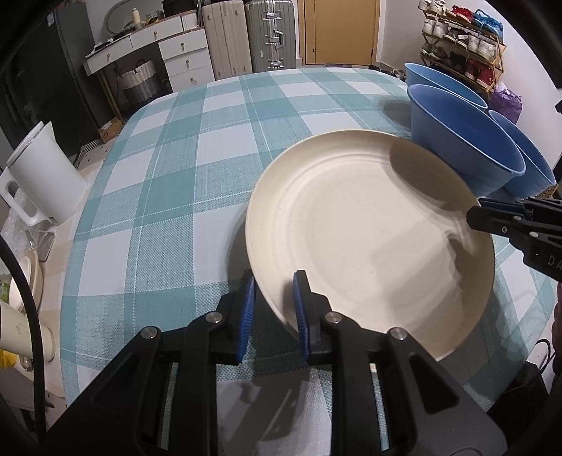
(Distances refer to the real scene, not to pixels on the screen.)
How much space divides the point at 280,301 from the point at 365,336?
0.063m

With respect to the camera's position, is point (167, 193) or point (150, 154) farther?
point (150, 154)

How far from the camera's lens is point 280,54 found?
5.180 feet

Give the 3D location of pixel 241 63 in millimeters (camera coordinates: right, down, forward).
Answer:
(-302, -1426, 1601)

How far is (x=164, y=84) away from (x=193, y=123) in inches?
78.21

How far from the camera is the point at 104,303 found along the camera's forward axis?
16.8cm

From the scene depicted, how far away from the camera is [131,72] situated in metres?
1.267

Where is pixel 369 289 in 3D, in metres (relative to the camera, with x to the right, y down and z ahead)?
(0.076, 0.058, 0.154)

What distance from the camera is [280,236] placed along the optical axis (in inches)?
6.43

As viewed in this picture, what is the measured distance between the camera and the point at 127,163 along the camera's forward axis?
1.017 feet

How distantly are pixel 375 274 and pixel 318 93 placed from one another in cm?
40.3

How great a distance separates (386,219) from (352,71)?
586 millimetres

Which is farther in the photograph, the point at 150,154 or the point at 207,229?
the point at 150,154

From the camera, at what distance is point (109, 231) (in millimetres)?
224

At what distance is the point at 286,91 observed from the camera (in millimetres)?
415

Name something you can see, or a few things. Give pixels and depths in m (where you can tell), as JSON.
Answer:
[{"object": "round cream plate", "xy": [368, 252], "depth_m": 0.172}, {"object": "white jug", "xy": [45, 179]}]

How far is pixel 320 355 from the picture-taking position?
0.061 metres

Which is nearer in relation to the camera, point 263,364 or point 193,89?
point 263,364
